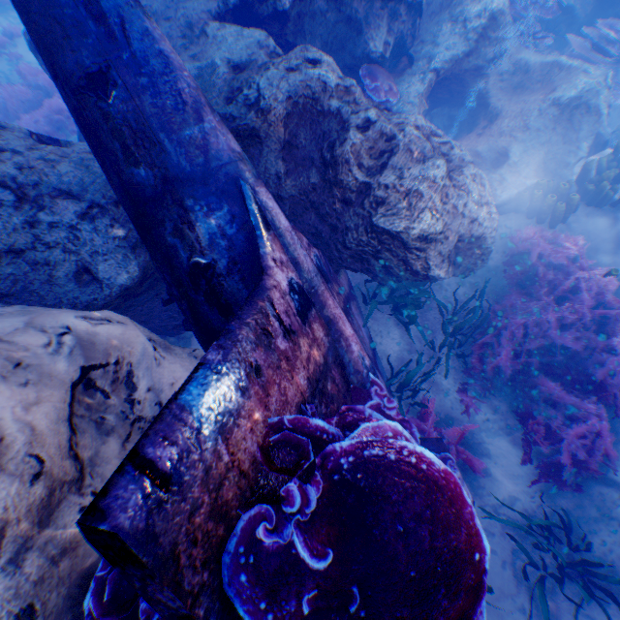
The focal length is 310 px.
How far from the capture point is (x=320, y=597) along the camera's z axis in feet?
4.48

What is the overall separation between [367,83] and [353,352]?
4706 millimetres

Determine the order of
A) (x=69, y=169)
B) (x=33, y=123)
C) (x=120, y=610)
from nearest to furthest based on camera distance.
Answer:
(x=120, y=610) < (x=69, y=169) < (x=33, y=123)

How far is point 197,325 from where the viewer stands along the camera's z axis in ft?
10.8

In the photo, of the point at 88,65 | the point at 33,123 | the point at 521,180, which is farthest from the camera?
the point at 33,123

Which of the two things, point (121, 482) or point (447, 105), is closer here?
point (121, 482)

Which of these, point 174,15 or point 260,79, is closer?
point 260,79

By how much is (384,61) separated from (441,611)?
7347 mm

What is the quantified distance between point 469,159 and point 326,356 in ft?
10.3

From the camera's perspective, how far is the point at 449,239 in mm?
3482

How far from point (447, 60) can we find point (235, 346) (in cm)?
697

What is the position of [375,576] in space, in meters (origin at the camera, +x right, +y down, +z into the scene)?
(0.30, 1.21, 1.41)

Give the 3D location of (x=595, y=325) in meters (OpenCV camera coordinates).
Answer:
(4.69, 0.26, 5.10)

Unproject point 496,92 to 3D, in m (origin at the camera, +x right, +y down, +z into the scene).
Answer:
(4.00, -4.67, 6.66)

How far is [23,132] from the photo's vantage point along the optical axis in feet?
12.2

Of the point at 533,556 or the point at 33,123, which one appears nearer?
the point at 533,556

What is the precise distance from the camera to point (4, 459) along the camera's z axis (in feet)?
5.77

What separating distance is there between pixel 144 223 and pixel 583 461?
6389mm

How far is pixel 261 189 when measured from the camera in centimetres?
301

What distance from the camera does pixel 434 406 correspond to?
5.29 metres

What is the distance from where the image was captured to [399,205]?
11.0ft

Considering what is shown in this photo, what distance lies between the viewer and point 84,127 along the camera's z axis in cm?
303

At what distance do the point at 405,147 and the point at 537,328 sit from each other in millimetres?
3775
